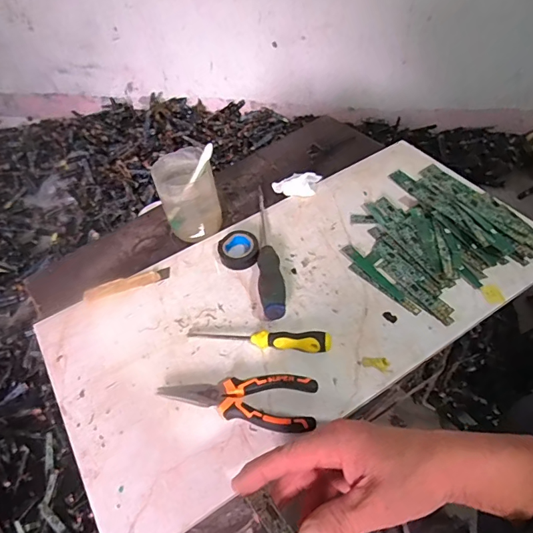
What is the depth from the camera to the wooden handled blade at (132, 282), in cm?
54.8
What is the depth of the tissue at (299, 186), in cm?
64.2
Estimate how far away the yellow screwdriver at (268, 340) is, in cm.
47.6
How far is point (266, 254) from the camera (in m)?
0.55
